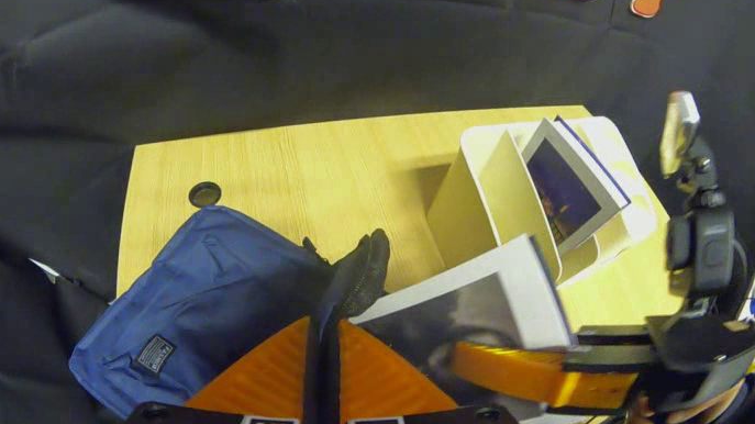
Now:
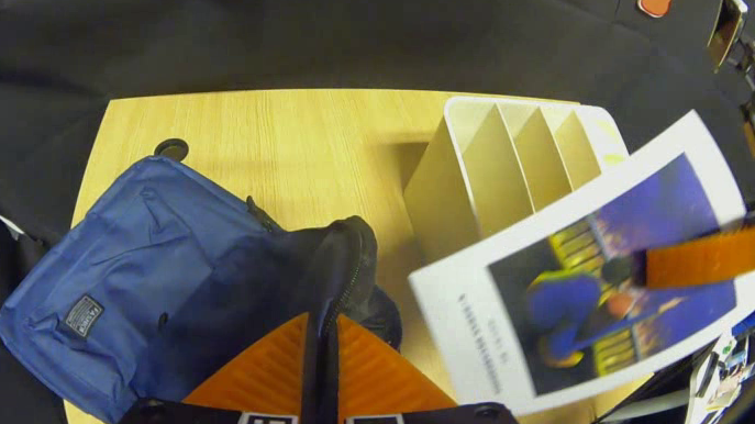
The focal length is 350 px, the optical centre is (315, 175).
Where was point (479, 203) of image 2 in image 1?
[496, 218]
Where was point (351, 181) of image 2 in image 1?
[376, 208]
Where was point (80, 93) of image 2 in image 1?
[105, 142]
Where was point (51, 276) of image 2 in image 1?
[121, 320]
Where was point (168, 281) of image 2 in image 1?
[230, 320]
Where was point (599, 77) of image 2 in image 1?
[598, 81]
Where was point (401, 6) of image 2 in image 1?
[410, 40]
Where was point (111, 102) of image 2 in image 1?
[137, 149]
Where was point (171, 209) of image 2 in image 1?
[233, 253]
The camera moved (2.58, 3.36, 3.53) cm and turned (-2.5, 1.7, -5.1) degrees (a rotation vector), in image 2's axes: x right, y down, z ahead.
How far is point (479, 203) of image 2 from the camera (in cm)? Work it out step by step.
Same point in image 1: (496, 218)
Lens distortion: too large to triangulate
Depth by eye ≈ 45.0 cm
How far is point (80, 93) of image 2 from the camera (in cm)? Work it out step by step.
Same point in image 1: (105, 142)
Lens distortion: too large to triangulate
Depth by eye ≈ 48.0 cm
